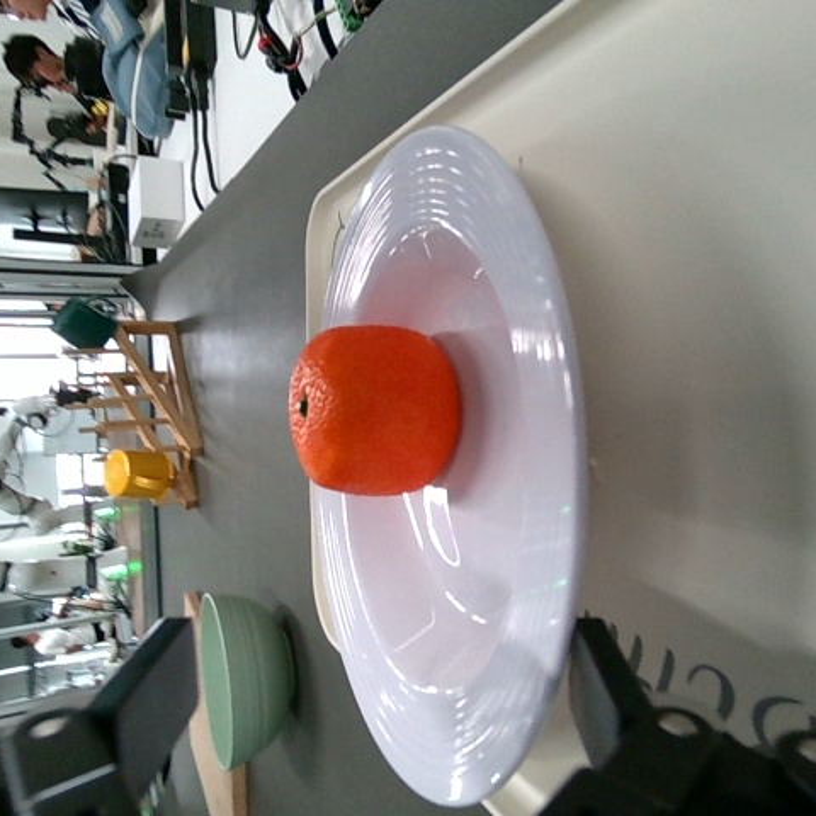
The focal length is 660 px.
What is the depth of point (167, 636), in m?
0.139
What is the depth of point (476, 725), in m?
0.188
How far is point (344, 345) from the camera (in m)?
0.241
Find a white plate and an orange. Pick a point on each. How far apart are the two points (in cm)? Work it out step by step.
White plate: at (451, 577), depth ≈ 27.2 cm
Orange: at (376, 398), depth ≈ 23.3 cm
Gap in the image plane ≈ 7.8 cm
Depth gap = 27.2 - 23.3 = 3.9 cm
Total distance = √(gap in the image plane² + depth gap²) = √(7.8² + 3.9²) = 8.7 cm
